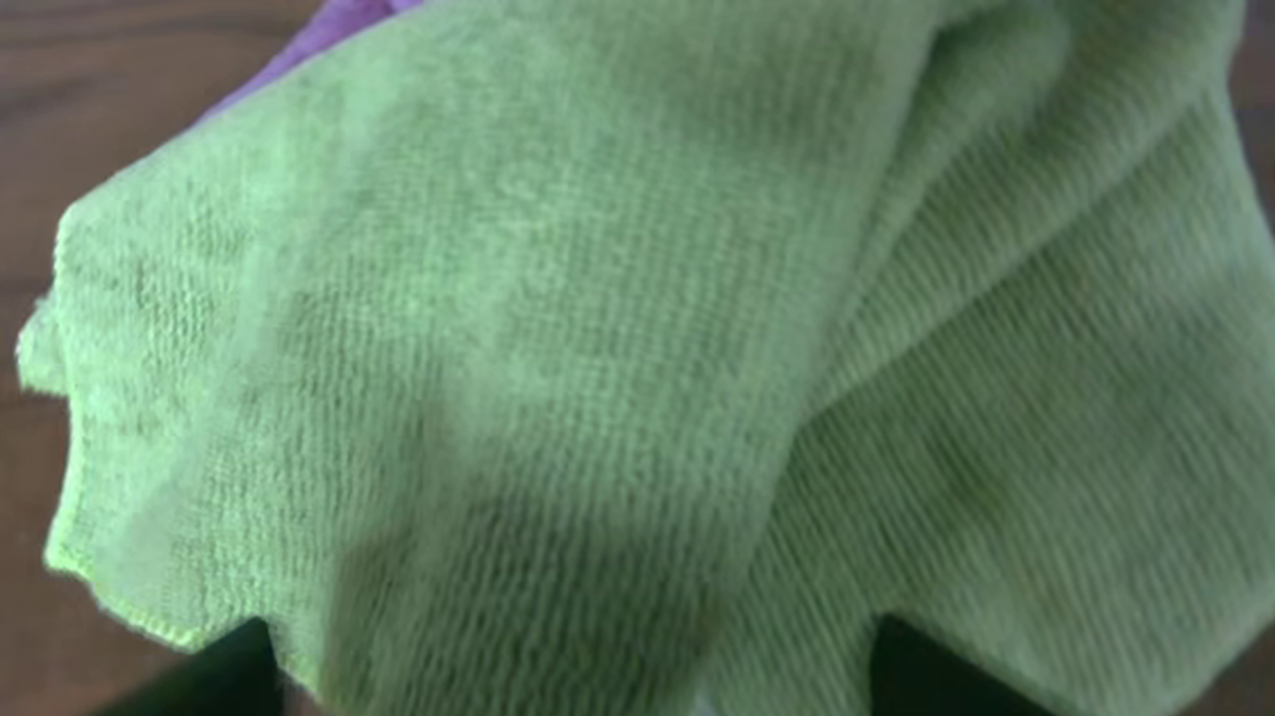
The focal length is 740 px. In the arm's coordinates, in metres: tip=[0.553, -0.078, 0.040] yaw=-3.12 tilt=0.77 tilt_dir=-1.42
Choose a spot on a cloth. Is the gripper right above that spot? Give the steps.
Cloth: at (910, 405)
Going straight down, the gripper lands at: (559, 676)
Error right in the picture ≈ 0.052 m
Error up in the picture ≈ 0.039 m
Picture right, in the arm's axes = (cos(yaw), sin(yaw)) = (cos(-3.12), sin(-3.12)) = (-1.000, -0.022)
Picture up, in the arm's axes = (-sin(yaw), cos(yaw)) = (0.022, -1.000)
Move = error right × picture right + error up × picture up = 0.052 × (-1.000, -0.022) + 0.039 × (0.022, -1.000) = (-0.051, -0.040) m
Goal = tip + move = (0.553, -0.078) + (-0.051, -0.040) = (0.502, -0.118) m
Length of the move = √((-0.051)² + (-0.040)²) = 0.065 m
Lined up (within 0.02 m)? 0.065 ≥ 0.02, so no
